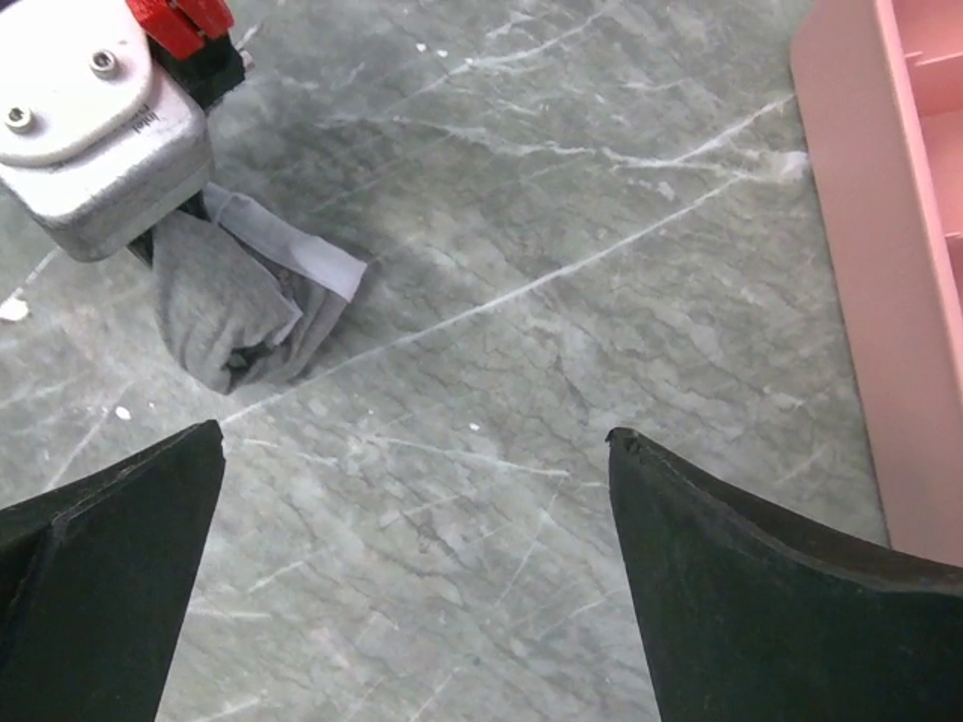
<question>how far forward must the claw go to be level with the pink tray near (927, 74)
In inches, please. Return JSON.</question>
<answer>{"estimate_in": 5.9}</answer>
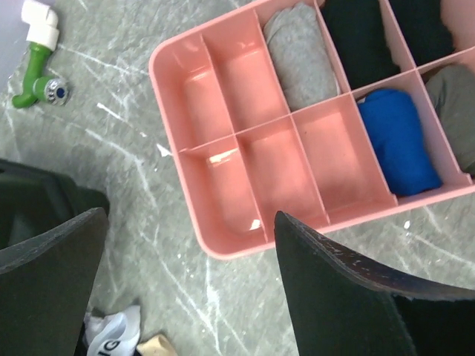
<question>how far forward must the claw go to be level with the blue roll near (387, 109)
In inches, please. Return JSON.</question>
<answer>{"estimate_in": 6.5}</answer>
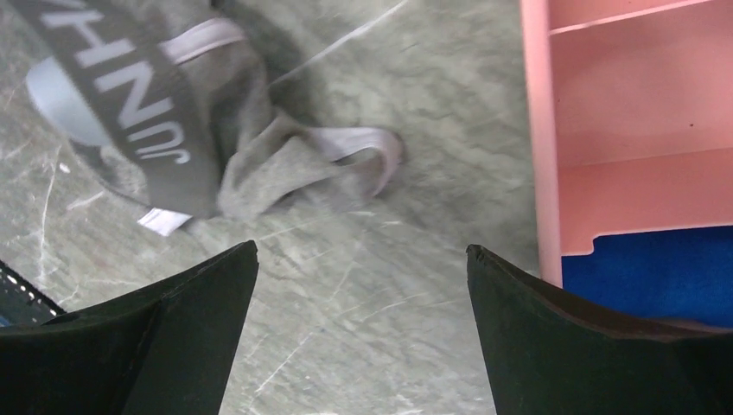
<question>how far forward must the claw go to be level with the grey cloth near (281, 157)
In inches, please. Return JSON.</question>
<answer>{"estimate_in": 1.4}</answer>
